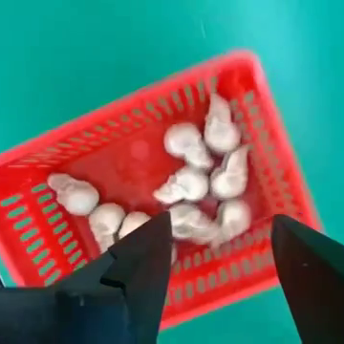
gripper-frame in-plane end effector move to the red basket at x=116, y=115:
45 mm to the left, 32 mm up
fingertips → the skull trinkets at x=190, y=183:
63 mm
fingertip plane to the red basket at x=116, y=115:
38 mm
